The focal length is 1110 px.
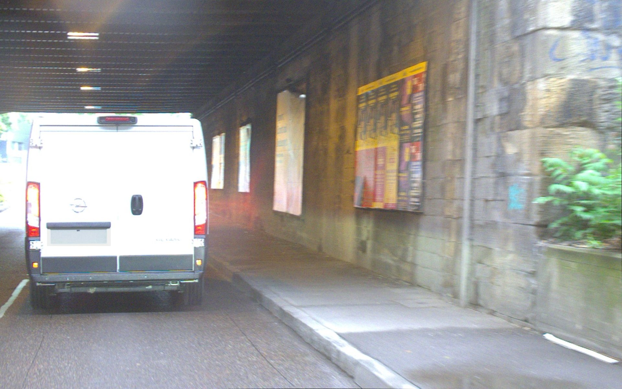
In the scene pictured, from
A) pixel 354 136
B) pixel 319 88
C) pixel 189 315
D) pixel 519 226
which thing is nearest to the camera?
pixel 519 226

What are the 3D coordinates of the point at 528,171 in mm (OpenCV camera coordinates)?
(2022, -174, 10231)

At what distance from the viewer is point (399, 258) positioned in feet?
48.4

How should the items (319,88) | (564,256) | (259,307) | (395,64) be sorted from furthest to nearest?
(319,88)
(395,64)
(259,307)
(564,256)

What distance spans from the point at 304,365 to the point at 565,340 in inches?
86.3

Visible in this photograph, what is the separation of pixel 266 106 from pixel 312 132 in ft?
24.0

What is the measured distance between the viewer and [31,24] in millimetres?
21538

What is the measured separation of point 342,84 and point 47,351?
9.44 meters

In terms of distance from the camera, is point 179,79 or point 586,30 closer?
point 586,30

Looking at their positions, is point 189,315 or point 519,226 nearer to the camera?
point 519,226

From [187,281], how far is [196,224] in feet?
2.03

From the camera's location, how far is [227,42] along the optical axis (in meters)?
25.2

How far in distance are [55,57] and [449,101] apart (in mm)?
16794

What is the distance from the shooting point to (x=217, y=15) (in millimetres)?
20648

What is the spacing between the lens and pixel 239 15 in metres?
20.7

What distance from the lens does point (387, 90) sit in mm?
15619

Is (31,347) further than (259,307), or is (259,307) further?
(259,307)

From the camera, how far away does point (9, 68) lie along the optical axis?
1186 inches

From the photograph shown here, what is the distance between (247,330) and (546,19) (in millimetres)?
4401

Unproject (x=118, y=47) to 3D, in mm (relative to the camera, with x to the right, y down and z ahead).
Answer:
(-4463, -3323, 26035)

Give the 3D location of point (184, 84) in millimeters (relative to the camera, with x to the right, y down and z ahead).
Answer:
(-3980, -3367, 35562)

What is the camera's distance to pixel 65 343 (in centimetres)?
1099

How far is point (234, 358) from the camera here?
9849mm
